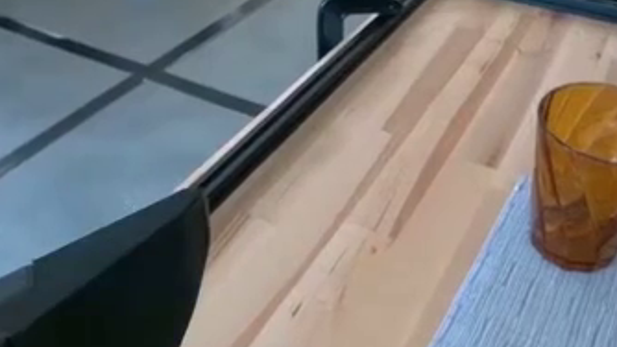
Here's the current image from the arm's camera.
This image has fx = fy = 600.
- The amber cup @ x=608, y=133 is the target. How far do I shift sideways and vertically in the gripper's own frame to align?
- 0.154 meters right / 0.104 meters down
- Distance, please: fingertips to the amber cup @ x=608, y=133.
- 0.367 meters
